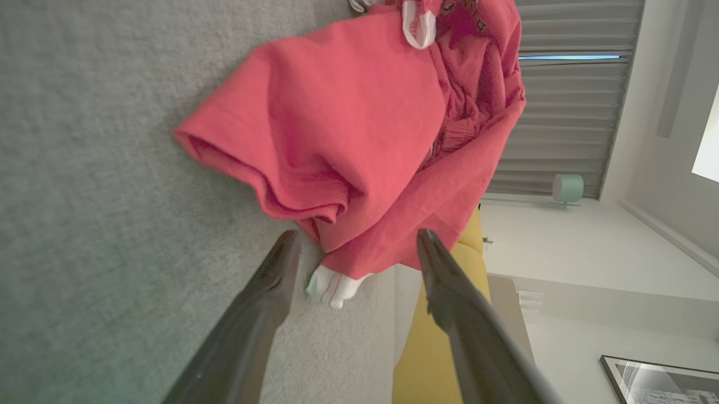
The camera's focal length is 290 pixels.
<question>Which is at less depth: the spot at pixel (180, 37) or the spot at pixel (240, 243)?</question>
<answer>spot at pixel (180, 37)</answer>
<question>How far is the spot at pixel (75, 244) from me, looking through this camera in cm? Leave out the unit.</question>
<answer>6.6</answer>
<question>What's the distance to the spot at pixel (106, 225) from the camera position in cm? Leave out the unit.</question>
<answer>7.3</answer>
<question>Where along the depth axis is the spot at pixel (149, 45), counting from the camera in cm? Leave out the unit.</question>
<answer>8.2</answer>
<question>Work out which of the spot at pixel (490, 315) and the spot at pixel (198, 315) is closer to the camera.</question>
<answer>spot at pixel (490, 315)</answer>
<question>Say how far the spot at pixel (149, 45) is from the spot at pixel (180, 37). Use cm. Leave out the unit.</question>
<answer>1.2</answer>
<question>Give the 3D distance separating the spot at pixel (106, 225) and the spot at pixel (198, 315). Use cm. Leave out the unit.</question>
<answer>4.9</answer>
